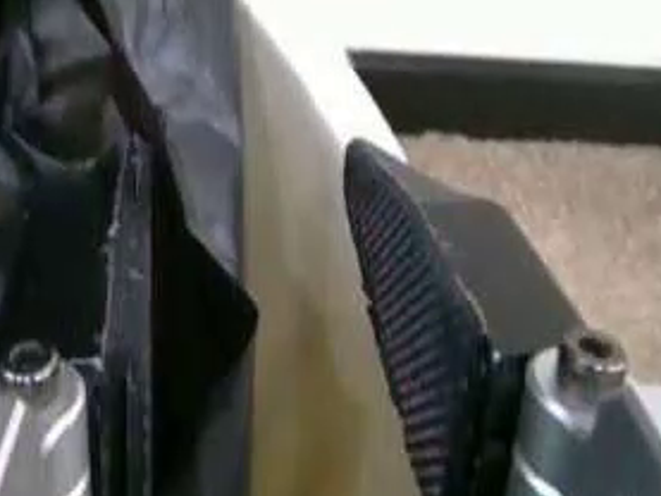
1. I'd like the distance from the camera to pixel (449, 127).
559mm
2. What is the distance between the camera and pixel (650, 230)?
576mm
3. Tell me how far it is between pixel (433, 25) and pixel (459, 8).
17mm
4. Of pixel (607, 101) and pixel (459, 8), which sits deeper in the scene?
pixel (607, 101)
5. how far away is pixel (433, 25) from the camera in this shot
493mm
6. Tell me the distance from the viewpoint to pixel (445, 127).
558mm
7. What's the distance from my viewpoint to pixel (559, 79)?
548mm
